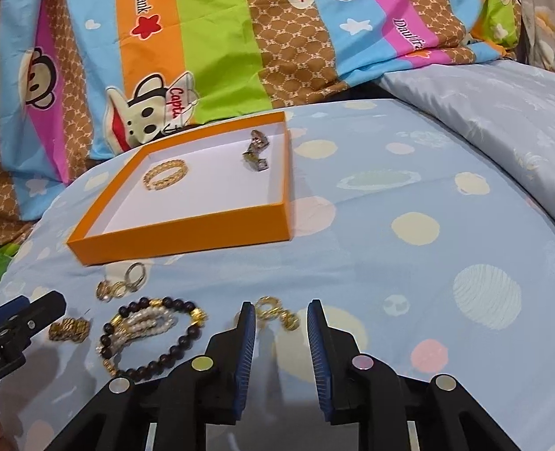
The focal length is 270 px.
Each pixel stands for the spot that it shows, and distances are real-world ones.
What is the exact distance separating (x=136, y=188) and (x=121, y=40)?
389 millimetres

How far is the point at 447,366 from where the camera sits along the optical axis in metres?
0.102

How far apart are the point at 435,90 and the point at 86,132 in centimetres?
67.8

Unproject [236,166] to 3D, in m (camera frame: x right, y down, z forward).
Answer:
(-0.046, -0.066, 0.299)

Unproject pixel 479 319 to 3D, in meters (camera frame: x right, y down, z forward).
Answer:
(0.111, 0.050, 0.114)

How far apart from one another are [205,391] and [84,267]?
0.230 meters

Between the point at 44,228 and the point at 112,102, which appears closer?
the point at 44,228

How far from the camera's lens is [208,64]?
1.482 feet

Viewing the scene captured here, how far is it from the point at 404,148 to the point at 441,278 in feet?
0.559

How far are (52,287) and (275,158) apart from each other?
0.280m

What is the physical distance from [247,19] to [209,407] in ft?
1.939

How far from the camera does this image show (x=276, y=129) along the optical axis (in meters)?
0.338

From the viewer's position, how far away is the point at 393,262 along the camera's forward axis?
158mm

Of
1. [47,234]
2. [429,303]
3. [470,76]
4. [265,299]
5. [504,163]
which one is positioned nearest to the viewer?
[429,303]

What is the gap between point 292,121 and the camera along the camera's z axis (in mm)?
379

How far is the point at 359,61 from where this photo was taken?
43.0 cm

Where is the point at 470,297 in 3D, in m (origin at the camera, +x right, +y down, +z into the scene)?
(0.111, 0.039, 0.126)

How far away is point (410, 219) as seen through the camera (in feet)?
0.603

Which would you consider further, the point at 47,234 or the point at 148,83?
the point at 148,83

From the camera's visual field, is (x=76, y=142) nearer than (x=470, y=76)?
No

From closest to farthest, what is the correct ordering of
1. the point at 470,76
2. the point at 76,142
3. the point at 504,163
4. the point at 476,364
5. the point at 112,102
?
1. the point at 476,364
2. the point at 504,163
3. the point at 470,76
4. the point at 112,102
5. the point at 76,142

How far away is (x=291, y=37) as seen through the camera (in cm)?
45.0

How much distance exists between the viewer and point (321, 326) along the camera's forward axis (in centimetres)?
9.7
